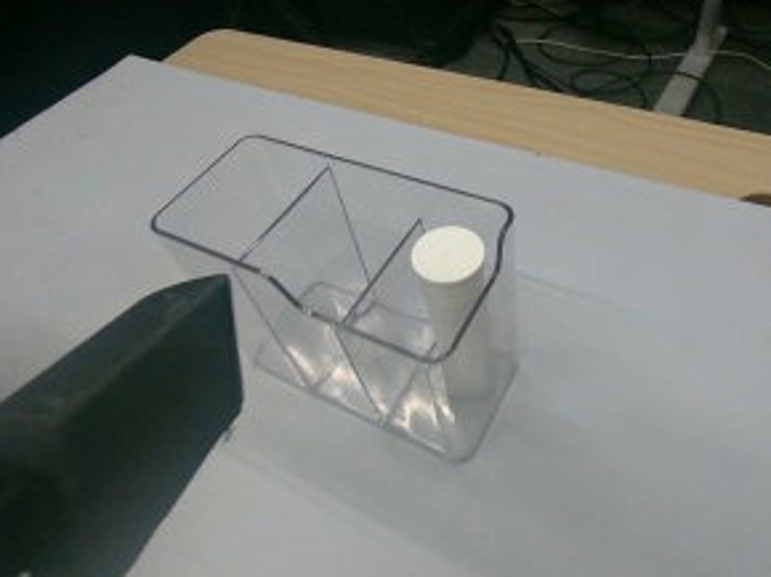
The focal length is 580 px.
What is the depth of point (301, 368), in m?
0.243
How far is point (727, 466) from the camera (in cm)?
23.5
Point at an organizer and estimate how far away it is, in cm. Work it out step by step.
Pixel: (312, 222)
Endpoints: (180, 193), (515, 350)
Span in the image = sqrt((515 - 180)**2 + (350 - 193)**2) = 370 px
Actual span ~ 14.8 cm
Distance = focal length * actual span / span in the image = 580 * 14.8 / 370 = 23.2 cm
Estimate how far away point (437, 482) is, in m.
0.241
